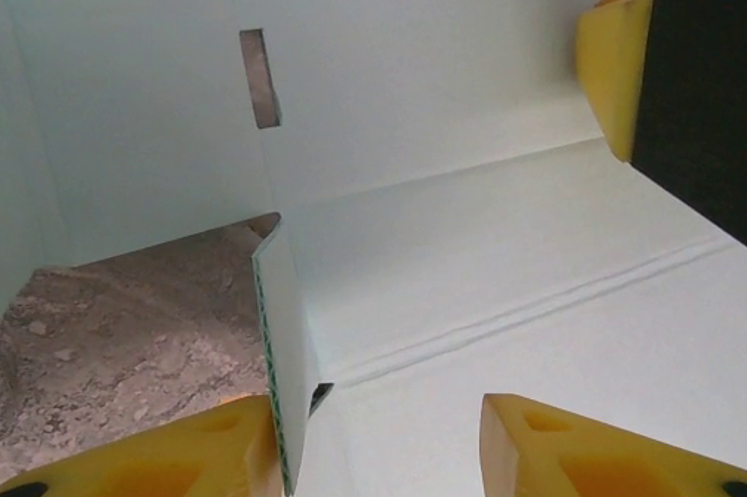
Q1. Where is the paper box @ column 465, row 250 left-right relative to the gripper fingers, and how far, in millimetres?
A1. I'd say 21 millimetres right.

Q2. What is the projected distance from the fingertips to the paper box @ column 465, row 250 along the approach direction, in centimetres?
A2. Approx. 5.7 centimetres.

